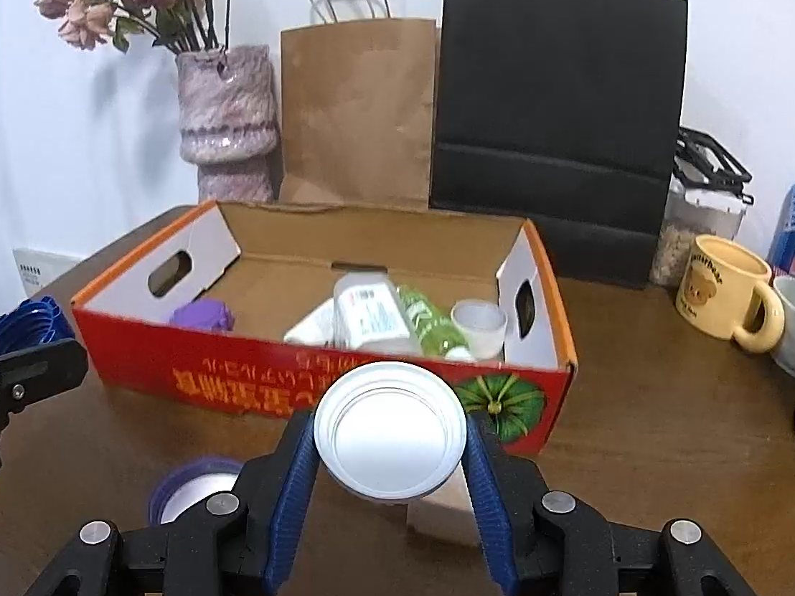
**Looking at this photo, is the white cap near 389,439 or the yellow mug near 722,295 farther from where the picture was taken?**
yellow mug

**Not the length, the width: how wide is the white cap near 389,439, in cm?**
4.0

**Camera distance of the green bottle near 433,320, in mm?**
315

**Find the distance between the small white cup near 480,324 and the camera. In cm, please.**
33.5

